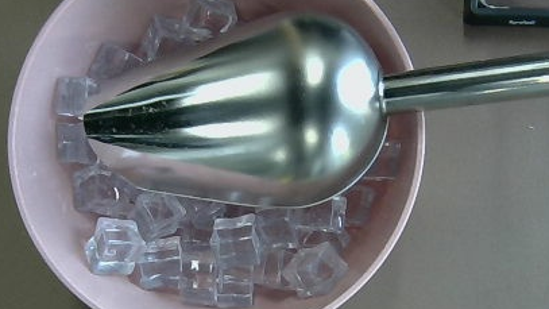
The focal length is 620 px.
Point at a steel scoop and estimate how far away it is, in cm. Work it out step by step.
Position in the image: (267, 115)
Edges: (317, 15), (374, 156)
Size in the image = √((374 − 317)² + (156 − 15)²) = 152 px
Actual size ≈ 7.0 cm
Distance from the camera = focal length × actual size / size in the image = 620 × 7.0 / 152 = 28.6 cm
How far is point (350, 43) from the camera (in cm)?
28.3
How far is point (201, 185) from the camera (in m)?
0.315
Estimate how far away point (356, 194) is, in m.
0.339
